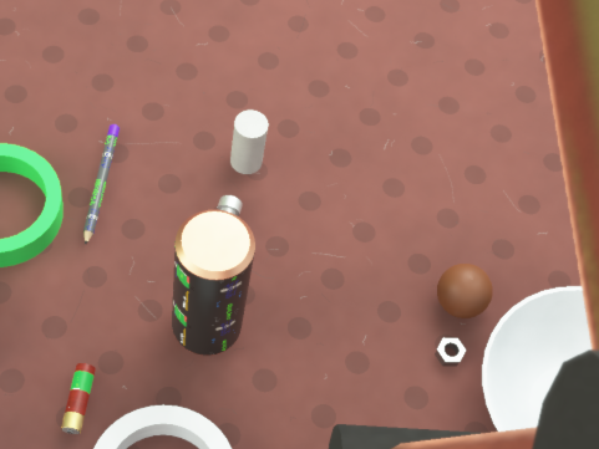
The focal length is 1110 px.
1. Which one is more distant from the lens: the spot at (498,51) or the spot at (92,404)?
the spot at (498,51)
2. So how far away from us is the battery at (77,398) in this picture in cm?
78.9 cm
3. Please give distance of the battery at (77,398) from the pen at (100,183). I need it in cm.
18.6 cm
4. In terms of distance to the camera, which is greater: the pen at (100,183) or the spot at (196,275)?
the pen at (100,183)
5. Camera distance of the spot at (165,259) in cm?
86.9 cm
